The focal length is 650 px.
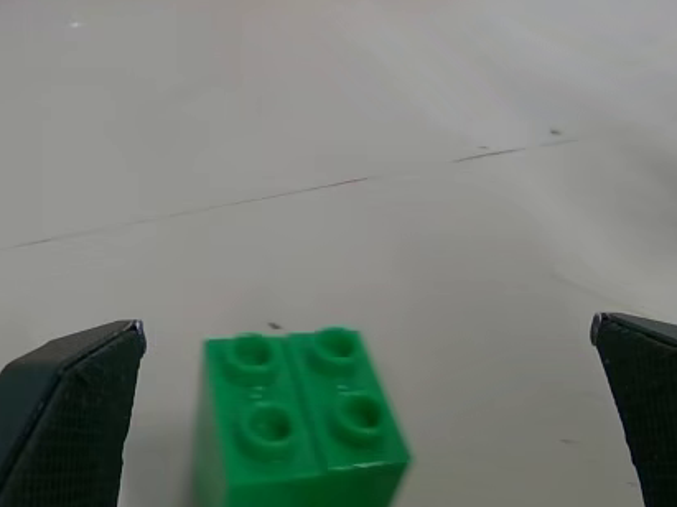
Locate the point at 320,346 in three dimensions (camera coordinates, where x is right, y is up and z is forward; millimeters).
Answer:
(-4, -19, 131)

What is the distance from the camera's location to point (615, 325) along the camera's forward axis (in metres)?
0.100

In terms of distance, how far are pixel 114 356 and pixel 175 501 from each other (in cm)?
6.6

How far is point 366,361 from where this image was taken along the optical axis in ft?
0.433

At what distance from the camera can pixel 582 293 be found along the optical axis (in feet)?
0.770

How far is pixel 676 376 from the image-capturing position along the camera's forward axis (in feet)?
0.265

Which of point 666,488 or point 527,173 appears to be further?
point 527,173

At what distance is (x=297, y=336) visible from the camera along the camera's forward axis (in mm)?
135

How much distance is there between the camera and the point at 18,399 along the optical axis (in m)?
0.068

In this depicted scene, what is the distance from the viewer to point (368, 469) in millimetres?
112

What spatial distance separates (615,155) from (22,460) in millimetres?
332

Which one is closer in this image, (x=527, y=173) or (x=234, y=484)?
(x=234, y=484)

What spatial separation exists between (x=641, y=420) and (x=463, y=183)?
0.667 feet

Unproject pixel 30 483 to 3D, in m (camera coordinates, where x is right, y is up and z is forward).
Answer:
(-0.030, -0.022, 0.061)

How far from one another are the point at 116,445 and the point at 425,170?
222 millimetres

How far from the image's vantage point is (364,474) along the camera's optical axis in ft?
0.369

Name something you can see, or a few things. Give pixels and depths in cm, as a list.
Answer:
- green cube [300, 451]: 11.3 cm

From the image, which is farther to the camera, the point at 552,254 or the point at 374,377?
the point at 552,254
